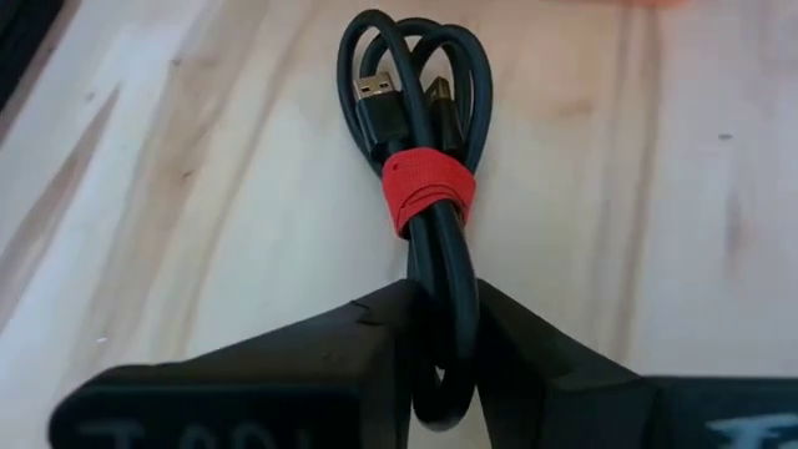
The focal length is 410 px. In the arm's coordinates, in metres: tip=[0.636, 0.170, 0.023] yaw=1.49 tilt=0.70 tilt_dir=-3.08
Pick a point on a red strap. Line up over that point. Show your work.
Red strap: pixel (425, 178)
Going straight down, the gripper lands at: (440, 299)
Offset right in the picture ≈ -0.002 m
Offset up in the picture ≈ 0.028 m
Picture right, in the arm's axes = (cos(yaw), sin(yaw)) = (cos(1.49), sin(1.49)) = (0.081, 0.997)
Picture up, in the arm's axes = (-sin(yaw), cos(yaw)) = (-0.997, 0.081)
Move = offset right × picture right + offset up × picture up = -0.002 × (0.081, 0.997) + 0.028 × (-0.997, 0.081) = (-0.028, 0.000) m
Goal = tip + move = (0.636, 0.170) + (-0.028, 0.000) = (0.608, 0.170) m
Length of the move = √((-0.028)² + 0.000²) = 0.028 m
Lined up to begin with (within 0.02 m)? 0.028 ≥ 0.02, so no
